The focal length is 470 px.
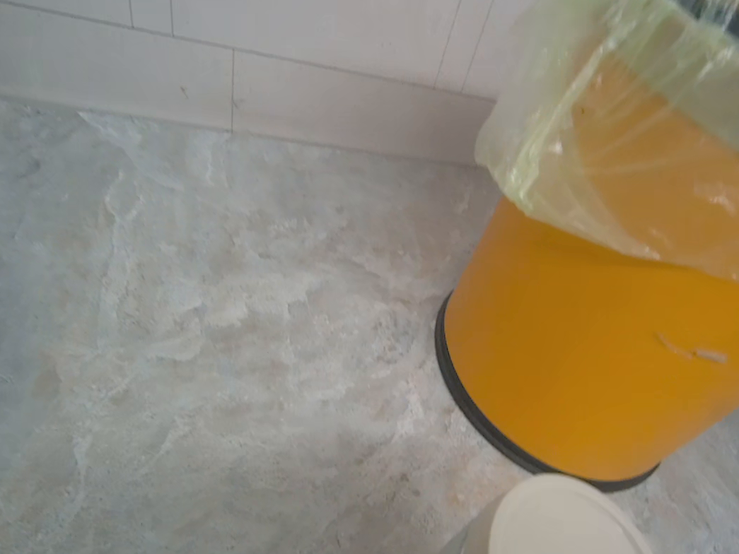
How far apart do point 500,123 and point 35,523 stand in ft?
1.079

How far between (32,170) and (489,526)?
1.532 feet

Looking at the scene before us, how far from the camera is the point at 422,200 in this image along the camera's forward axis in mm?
555

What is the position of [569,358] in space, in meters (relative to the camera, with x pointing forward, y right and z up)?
(0.304, 0.133, -0.052)

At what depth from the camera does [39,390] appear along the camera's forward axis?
0.304 metres

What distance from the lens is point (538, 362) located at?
1.052 ft

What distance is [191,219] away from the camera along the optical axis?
1.457 ft

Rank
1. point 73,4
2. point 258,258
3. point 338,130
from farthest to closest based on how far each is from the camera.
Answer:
point 338,130
point 73,4
point 258,258

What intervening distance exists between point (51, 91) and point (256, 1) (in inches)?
8.85

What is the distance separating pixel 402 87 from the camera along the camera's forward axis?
0.596 m

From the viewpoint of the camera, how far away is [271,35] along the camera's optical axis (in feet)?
1.764

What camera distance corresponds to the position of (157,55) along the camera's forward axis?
1.720 ft

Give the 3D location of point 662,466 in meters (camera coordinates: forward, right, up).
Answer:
(0.372, 0.246, -0.149)

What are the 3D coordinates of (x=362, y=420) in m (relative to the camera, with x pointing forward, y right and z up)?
(0.340, -0.005, -0.100)

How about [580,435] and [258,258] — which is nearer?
[580,435]

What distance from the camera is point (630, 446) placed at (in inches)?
12.86

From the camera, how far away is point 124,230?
1.371 ft

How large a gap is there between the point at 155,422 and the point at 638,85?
0.327 metres

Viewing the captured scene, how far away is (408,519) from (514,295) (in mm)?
159

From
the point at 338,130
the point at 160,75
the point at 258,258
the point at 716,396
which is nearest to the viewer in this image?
the point at 716,396

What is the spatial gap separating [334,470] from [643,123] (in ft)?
0.845

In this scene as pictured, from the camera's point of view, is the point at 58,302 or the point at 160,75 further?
the point at 160,75

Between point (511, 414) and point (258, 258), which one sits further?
point (258, 258)
